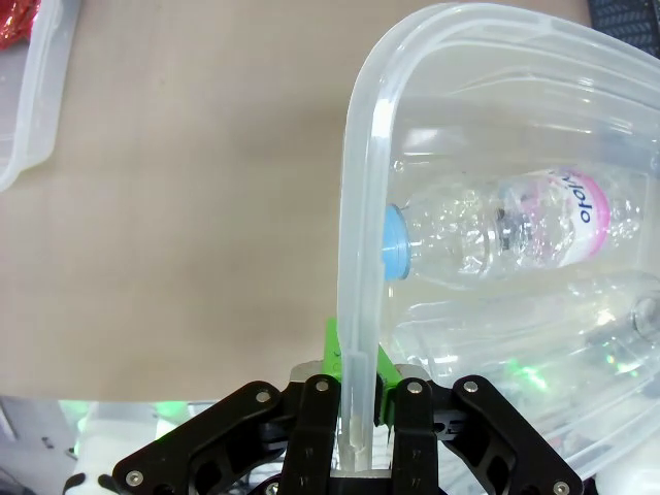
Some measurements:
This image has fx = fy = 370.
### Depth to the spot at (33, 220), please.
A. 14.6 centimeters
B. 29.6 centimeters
B

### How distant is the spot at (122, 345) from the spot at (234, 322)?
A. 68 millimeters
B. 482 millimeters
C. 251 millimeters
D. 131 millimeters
D

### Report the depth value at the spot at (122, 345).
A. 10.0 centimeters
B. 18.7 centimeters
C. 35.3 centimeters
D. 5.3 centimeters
C

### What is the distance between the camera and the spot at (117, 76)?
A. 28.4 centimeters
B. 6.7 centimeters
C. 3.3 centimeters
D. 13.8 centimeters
A

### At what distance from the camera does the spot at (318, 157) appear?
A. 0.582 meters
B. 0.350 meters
B

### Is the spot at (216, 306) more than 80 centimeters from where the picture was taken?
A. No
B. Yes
A

